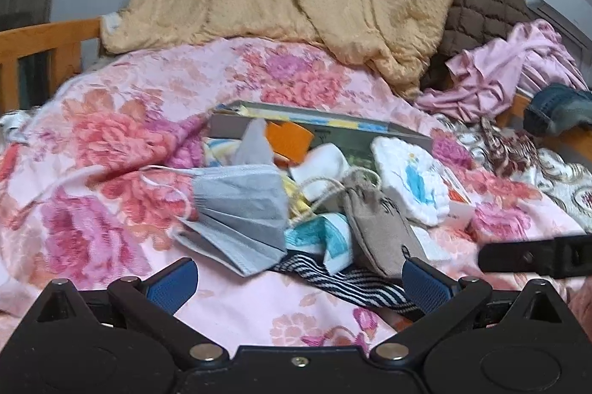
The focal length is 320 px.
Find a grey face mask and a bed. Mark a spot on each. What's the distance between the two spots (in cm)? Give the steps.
Grey face mask: at (238, 215), depth ~ 26.2 cm
Bed: at (83, 190), depth ~ 25.1 cm
Difference in the image plane ~ 15.5 cm
Depth difference = 26.2 - 25.1 = 1.1 cm
Total distance = sqrt(difference in the image plane**2 + depth difference**2) = sqrt(15.5**2 + 1.1**2) = 15.5 cm
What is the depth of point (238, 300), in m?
0.214
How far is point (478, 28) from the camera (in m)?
0.845
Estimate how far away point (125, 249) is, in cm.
22.6
